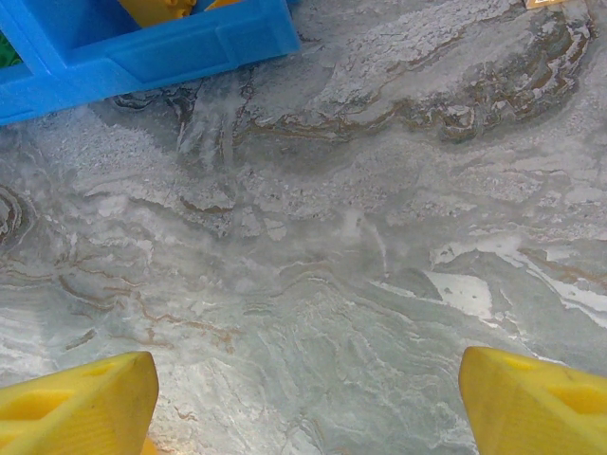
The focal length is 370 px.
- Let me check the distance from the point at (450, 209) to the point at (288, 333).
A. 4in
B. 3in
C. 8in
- A. 4in
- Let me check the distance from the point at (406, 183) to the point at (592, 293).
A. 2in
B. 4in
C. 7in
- B. 4in
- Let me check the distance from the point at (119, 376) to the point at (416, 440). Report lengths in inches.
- 6in
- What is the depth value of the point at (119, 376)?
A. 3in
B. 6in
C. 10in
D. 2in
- A. 3in
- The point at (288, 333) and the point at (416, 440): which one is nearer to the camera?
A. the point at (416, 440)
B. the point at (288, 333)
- A. the point at (416, 440)
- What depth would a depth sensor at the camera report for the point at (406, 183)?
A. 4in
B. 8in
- B. 8in
